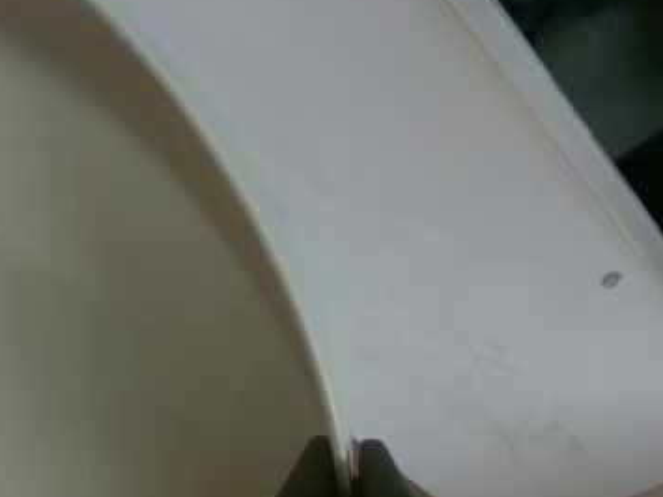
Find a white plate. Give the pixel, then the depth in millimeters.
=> (32, 286), 123 mm
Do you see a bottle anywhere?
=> no
